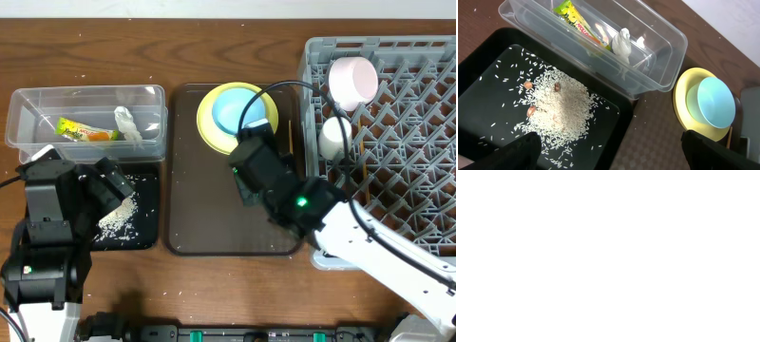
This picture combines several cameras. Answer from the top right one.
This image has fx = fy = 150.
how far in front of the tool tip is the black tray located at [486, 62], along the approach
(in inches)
The black tray located at [486, 62]: 7.1 in.

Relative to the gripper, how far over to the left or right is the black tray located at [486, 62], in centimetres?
Should be 21.3 cm left.

